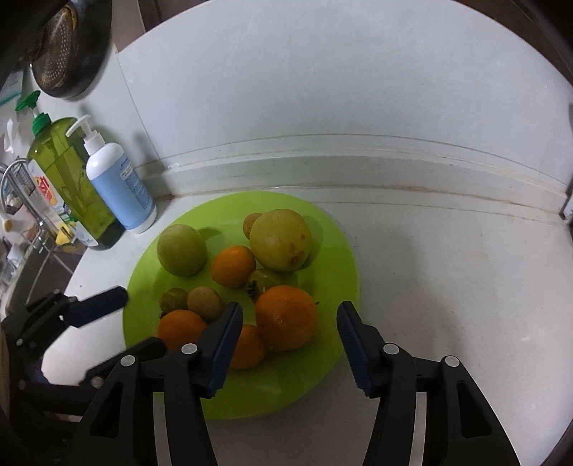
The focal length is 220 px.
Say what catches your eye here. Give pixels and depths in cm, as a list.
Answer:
- plate [333,251]: 17.7 cm

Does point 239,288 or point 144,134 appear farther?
point 144,134

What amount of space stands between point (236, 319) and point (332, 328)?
0.068m

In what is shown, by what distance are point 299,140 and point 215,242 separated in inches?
5.73

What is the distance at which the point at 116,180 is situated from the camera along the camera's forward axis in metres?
0.198

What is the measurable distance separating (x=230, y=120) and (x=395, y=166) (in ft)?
0.642

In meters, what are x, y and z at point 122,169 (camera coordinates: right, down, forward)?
(-0.204, -0.093, 0.201)

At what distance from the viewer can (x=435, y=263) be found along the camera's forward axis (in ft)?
0.563

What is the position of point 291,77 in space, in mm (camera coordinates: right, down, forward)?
(2, -166, 173)

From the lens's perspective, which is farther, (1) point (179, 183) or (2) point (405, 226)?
(1) point (179, 183)

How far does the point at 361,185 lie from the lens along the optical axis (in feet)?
0.810

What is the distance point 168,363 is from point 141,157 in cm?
32.7

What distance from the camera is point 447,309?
14.4 cm

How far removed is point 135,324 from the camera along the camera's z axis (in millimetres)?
158

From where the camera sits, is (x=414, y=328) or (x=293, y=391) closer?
(x=293, y=391)

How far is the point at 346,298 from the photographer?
0.149 m

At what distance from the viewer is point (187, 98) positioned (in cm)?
19.5

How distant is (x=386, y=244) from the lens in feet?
0.637
